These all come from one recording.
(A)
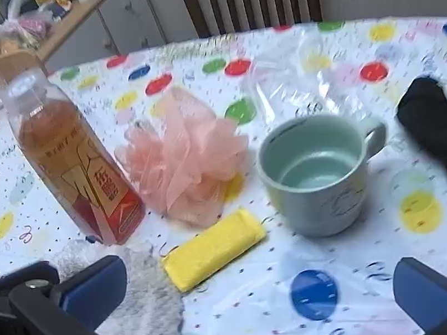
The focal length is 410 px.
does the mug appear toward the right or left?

right

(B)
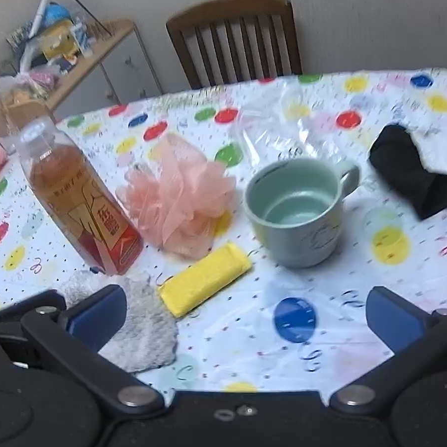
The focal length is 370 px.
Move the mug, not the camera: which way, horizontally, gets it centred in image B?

left

